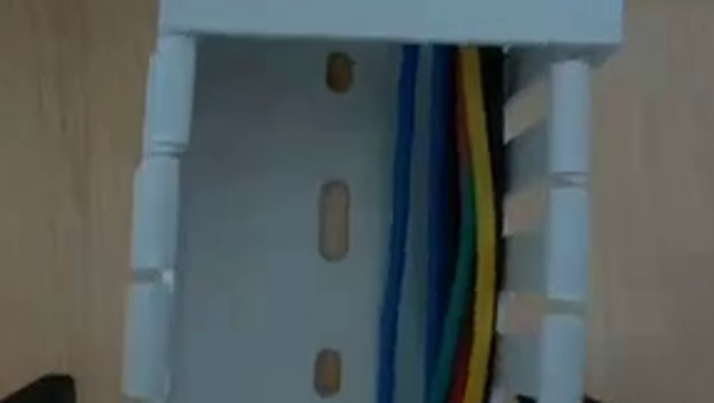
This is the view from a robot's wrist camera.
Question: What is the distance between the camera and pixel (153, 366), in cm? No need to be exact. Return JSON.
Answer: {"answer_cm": 9}

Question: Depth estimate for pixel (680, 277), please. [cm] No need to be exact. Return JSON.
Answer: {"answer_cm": 15}

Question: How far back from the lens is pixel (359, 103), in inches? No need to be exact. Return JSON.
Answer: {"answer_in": 5}

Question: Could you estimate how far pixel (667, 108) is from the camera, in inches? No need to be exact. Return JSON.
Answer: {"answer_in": 6}

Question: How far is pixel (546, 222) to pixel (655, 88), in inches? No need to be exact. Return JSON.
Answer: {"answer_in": 3}

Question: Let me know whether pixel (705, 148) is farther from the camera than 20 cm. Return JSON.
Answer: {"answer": false}

